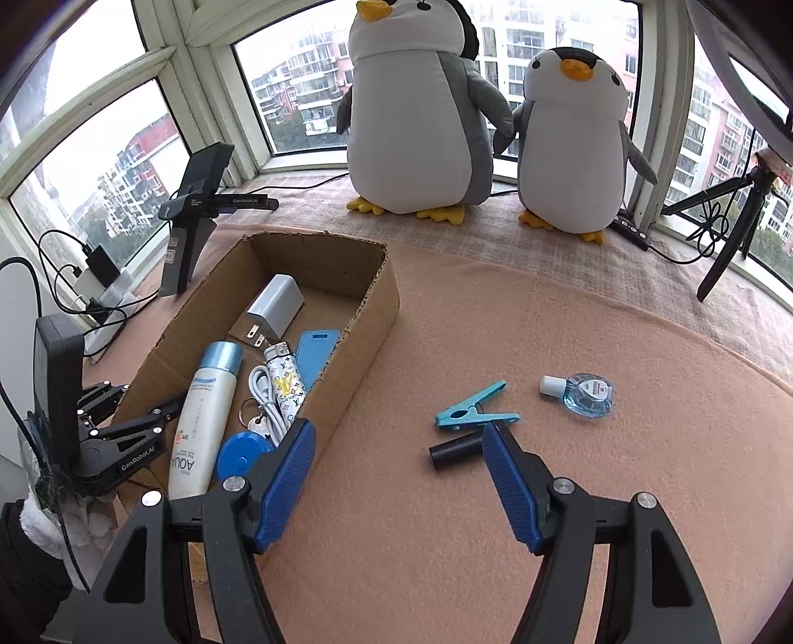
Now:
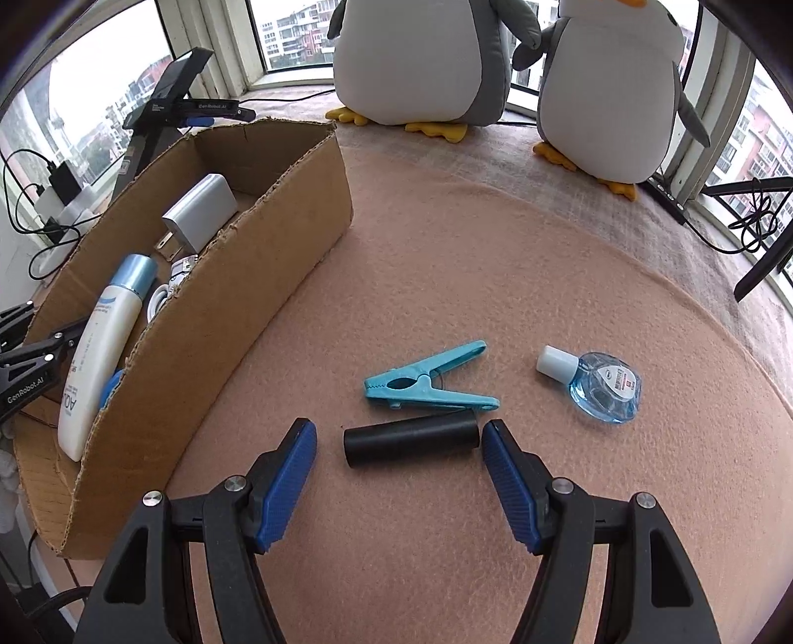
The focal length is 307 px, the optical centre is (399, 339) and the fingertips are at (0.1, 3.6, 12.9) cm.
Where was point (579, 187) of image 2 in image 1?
[557, 245]
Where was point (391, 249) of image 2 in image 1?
[432, 325]
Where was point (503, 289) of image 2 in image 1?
[512, 342]
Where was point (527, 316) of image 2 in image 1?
[529, 358]
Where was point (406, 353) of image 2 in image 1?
[457, 396]
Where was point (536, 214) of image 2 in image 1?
[527, 280]
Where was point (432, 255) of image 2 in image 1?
[461, 327]
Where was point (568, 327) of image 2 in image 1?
[558, 360]
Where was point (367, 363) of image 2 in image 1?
[433, 406]
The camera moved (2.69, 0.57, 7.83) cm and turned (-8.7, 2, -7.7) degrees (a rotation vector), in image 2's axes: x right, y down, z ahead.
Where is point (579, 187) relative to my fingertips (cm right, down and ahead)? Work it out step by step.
Same point in image 1: (557, 245)
Lens distortion: too large to triangulate
Depth by eye ~ 20.0 cm
Right of the camera ~ 15.0 cm
Down from the camera ~ -12.7 cm
Offset = (right, down, depth) - fingertips = (15.0, -12.7, 20.0) - (0.1, 3.6, 12.9) = (14.9, -16.3, 7.1) cm
Between the fingers? no
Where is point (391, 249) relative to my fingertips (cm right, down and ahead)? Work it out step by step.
Same point in image 1: (432, 325)
Lens distortion: small
Corrected for the turn = (432, 325) rotated by (8.7, -2, 7.7) degrees = (426, 282)
Shift in x = 426 - 391 = 35 px
Pixels from centre = 426 - 399 = 27 px
Depth = (focal length * move right - pixels from centre * move ahead) / shift = (307 * 2.69 - 27 * 7.83) / 35 = (825.83 - 211.41) / 35 = 614.42 / 35 = 17.6 cm
Right of the camera ~ -0.5 cm
Down from the camera ~ -5.4 cm
Offset = (right, down, depth) - fingertips = (-0.5, -5.4, 17.6) - (0.1, 3.6, 12.9) = (-0.6, -9.0, 4.7) cm
Between the fingers? no
